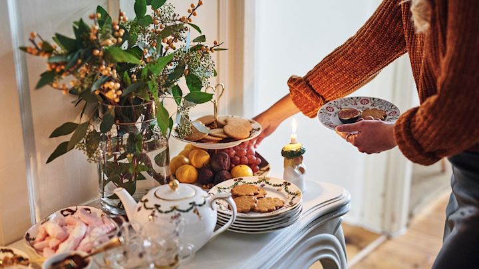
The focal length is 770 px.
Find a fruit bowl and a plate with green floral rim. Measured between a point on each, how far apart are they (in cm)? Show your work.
Fruit bowl: pixel (217, 164), depth ~ 181.2 cm
Plate with green floral rim: pixel (271, 192), depth ~ 172.1 cm
Gap across the image ~ 13.6 cm
Depth gap = 181.2 - 172.1 = 9.1 cm
Straight-line distance = sqrt(gap across the image**2 + depth gap**2) = sqrt(13.6**2 + 9.1**2) = 16.4 cm
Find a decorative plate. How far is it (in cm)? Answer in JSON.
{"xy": [54, 214], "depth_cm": 159.1}
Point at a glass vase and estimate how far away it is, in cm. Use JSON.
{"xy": [131, 154], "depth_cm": 160.8}
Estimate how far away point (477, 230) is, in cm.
158.3
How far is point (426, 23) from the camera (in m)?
1.465
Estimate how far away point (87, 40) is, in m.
1.421
